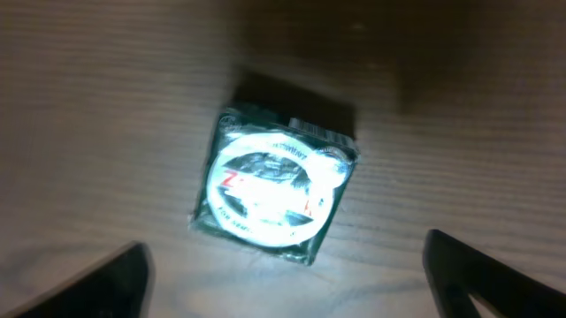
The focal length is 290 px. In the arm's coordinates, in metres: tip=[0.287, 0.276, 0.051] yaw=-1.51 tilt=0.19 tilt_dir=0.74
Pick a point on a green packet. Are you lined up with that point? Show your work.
Green packet: pixel (281, 162)
Where the gripper would land: (289, 218)
Offset right in the picture ≈ -0.003 m
Offset up in the picture ≈ 0.025 m
Picture right, in the arm's axes = (cos(yaw), sin(yaw)) = (cos(-1.51), sin(-1.51)) = (0.061, -0.998)
Picture up, in the arm's axes = (-sin(yaw), cos(yaw)) = (0.998, 0.061)
Move = offset right × picture right + offset up × picture up = -0.003 × (0.061, -0.998) + 0.025 × (0.998, 0.061) = (0.025, 0.005) m
Goal = tip + move = (0.287, 0.276) + (0.025, 0.005) = (0.312, 0.281) m
Length of the move = √(0.025² + 0.005²) = 0.025 m
Lined up (within 0.02 m)? 0.025 ≥ 0.02, so no
